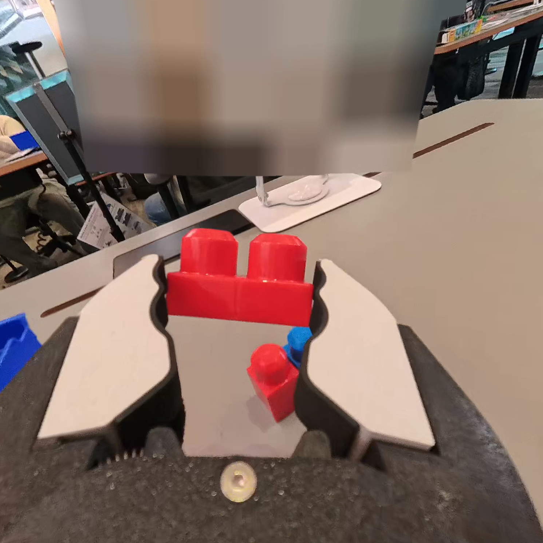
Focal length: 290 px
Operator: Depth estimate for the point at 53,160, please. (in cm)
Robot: Roughly 99 cm.
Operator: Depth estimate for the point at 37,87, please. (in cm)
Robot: Roughly 85 cm.
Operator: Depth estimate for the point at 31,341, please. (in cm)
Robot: Roughly 24 cm.
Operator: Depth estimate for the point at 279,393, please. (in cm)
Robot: Roughly 21 cm.
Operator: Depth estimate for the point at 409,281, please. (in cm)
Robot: Roughly 33 cm.
